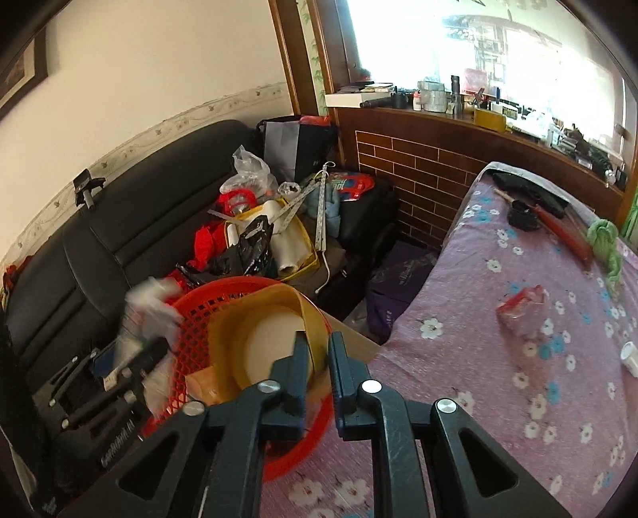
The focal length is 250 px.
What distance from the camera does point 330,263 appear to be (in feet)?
2.35

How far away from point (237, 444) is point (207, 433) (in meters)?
0.01

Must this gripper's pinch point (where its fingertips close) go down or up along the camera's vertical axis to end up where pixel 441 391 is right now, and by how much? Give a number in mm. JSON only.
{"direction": "down", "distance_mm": 63}

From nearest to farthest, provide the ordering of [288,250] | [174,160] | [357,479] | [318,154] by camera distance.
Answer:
1. [357,479]
2. [288,250]
3. [174,160]
4. [318,154]

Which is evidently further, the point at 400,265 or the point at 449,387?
the point at 400,265

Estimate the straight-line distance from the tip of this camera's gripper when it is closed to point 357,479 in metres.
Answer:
0.12

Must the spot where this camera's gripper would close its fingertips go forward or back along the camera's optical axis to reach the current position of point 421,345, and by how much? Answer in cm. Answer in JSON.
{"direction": "forward", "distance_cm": 7.8}

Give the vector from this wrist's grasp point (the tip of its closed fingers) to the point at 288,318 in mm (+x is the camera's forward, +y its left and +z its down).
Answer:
(26, 17, -8)

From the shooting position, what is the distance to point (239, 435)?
55 millimetres

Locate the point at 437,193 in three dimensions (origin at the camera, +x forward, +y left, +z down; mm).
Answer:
(773, -448, -299)

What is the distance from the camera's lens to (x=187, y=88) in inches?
31.78

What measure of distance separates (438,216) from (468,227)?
0.59 meters

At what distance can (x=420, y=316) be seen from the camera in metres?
0.23

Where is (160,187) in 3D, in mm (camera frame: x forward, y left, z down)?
(793, 616, -350)

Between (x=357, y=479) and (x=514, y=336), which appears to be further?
(x=514, y=336)

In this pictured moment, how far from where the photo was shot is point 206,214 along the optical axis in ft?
2.99

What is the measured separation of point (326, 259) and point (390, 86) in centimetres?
75.6

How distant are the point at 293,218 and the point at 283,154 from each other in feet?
1.14

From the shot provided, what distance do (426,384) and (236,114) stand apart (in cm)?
140.1

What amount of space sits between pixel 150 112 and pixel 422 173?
3.988ft

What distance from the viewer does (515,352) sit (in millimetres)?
177

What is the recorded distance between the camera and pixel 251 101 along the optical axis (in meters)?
1.08

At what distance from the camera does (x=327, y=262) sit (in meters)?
0.71

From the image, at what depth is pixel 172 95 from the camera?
2.564ft

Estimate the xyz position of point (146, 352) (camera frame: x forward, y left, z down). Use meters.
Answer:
(0.135, 0.116, 0.054)

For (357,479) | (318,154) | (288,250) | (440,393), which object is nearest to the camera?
(357,479)
